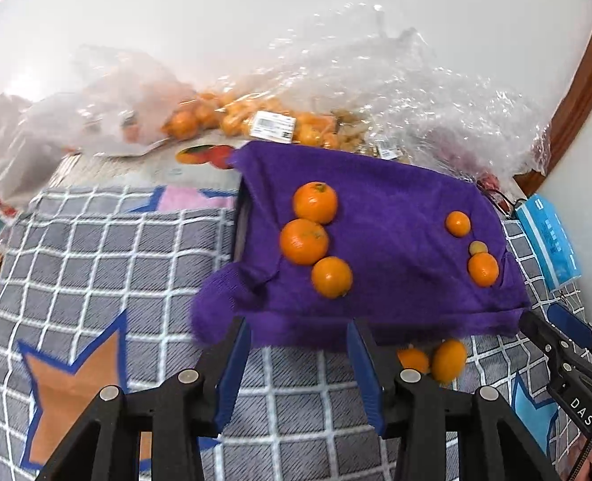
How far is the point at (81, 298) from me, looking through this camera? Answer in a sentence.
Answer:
The range from the camera to the point at (81, 298) is 18.7 cm.
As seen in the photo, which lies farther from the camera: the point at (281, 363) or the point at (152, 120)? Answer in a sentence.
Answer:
Of the point at (281, 363) and the point at (152, 120), the one with the larger depth is the point at (152, 120).
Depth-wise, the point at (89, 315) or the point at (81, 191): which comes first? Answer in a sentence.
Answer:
Of the point at (89, 315) and the point at (81, 191), the one in front from the camera's view is the point at (89, 315).
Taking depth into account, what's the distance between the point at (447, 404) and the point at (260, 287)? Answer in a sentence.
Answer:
In the real scene, the point at (447, 404) and the point at (260, 287) are separated by 17.3 cm, point to point.
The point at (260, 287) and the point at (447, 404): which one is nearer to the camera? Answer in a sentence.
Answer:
Comparing how far the point at (260, 287) and the point at (447, 404) are from the camera, the nearer is the point at (447, 404).
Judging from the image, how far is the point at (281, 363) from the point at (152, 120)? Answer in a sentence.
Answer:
The distance from the point at (281, 363) to the point at (152, 120) is 27.1 cm.
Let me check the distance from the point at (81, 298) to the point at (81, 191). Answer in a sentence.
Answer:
In the real scene, the point at (81, 298) and the point at (81, 191) are separated by 13.8 cm, point to point.
